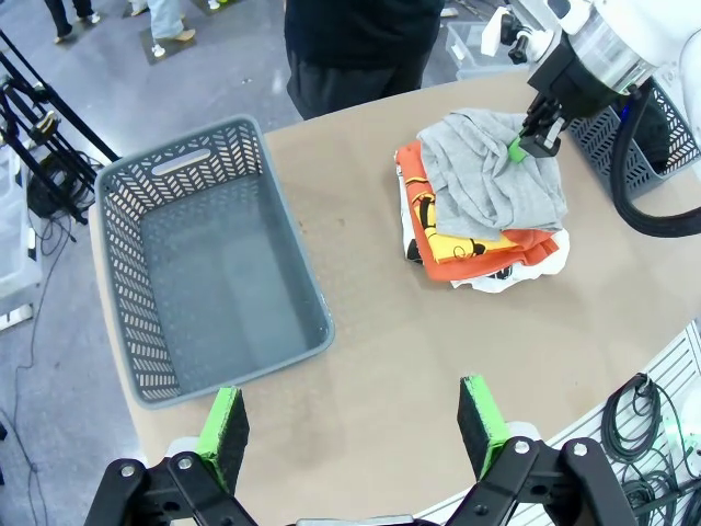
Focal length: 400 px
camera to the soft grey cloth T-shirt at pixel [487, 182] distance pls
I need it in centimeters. 44.6
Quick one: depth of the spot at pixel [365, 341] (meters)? 0.506
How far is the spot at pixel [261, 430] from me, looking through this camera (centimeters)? 46.5
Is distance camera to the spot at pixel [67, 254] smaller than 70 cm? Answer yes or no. no
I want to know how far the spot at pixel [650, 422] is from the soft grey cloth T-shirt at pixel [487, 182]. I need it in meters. 0.660
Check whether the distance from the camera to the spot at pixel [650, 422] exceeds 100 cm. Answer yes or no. no
